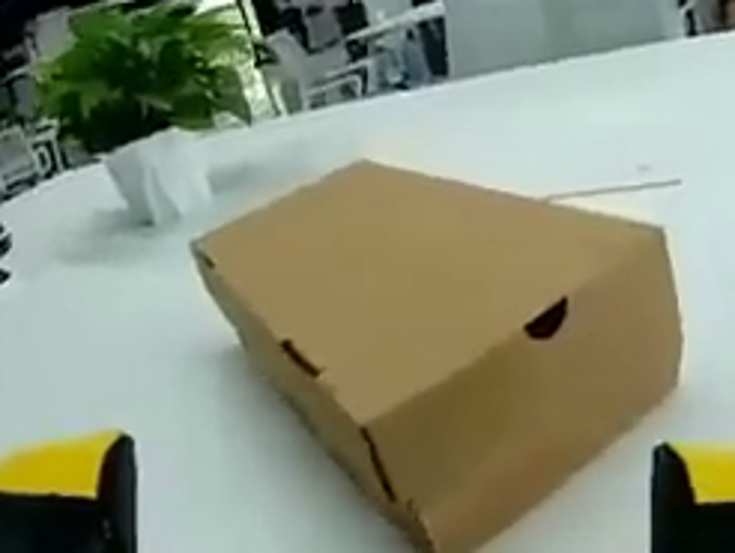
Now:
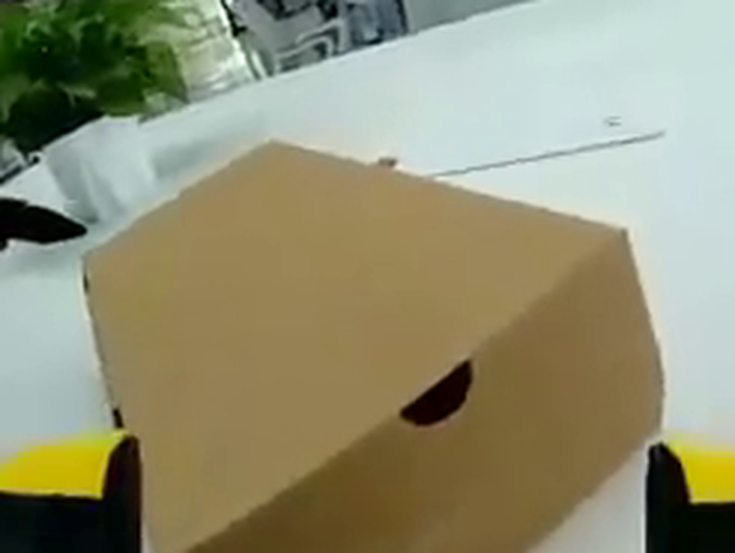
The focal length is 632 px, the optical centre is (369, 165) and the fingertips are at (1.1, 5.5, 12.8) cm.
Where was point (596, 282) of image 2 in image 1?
[639, 261]
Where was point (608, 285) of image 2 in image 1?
[645, 267]
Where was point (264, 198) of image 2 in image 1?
[362, 204]
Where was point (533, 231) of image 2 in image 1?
[592, 228]
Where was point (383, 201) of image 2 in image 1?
[463, 205]
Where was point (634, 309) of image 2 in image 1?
[666, 286]
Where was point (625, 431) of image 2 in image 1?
[654, 381]
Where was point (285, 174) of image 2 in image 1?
[379, 183]
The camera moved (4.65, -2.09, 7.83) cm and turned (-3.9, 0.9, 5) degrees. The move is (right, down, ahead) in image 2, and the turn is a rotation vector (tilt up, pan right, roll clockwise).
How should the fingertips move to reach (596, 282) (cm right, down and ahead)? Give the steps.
In image 1: (639, 261)
Lens distortion: significant, but it mostly cancels in the depth
Corrected for the turn = (639, 261) rotated by (3.9, -0.9, -5) degrees = (631, 194)
Disparity in y = 194 - 282 = -88 px
Pixels from centre = 194 - 165 = 29 px
Depth = (focal length · move down - pixels from centre · move ahead) / disparity = (632 · (-2.09) - 29 · 7.83) / (-88) = (-1320.88 - 227.07) / (-88) = -1547.95 / (-88) = 17.6 cm
Right of the camera ≈ 6.7 cm
Down from the camera ≈ 3.5 cm
Offset = (right, down, depth) - fingertips = (6.7, 3.5, 17.6) - (1.1, 5.5, 12.8) = (5.6, -2.0, 4.8) cm
Would closing now pinch that exact spot? no
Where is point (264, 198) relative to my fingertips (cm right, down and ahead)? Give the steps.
In image 1: (362, 204)
Lens distortion: small
Corrected for the turn = (362, 204) rotated by (3.9, -0.9, -5) degrees = (354, 162)
Disparity in x = 354 - 264 = 90 px
Pixels from centre = 354 - 369 = -15 px
Depth = (focal length · move right - pixels from centre · move ahead) / disparity = (632 · 4.65 - (-15) · 7.83) / 90 = (2938.8 - (-117.45)) / 90 = 3056.25 / 90 = 34.0 cm
Right of the camera = (x - centre x) · depth / focal length = (264 - 369) · 34.0 / 632 = -5.6 cm
Down from the camera = (y - centre y) · depth / focal length = (198 - 165) · 34.0 / 632 = 1.8 cm
Offset = (right, down, depth) - fingertips = (-5.6, 1.8, 34.0) - (1.1, 5.5, 12.8) = (-6.7, -3.7, 21.2) cm
Would closing now pinch that exact spot? no
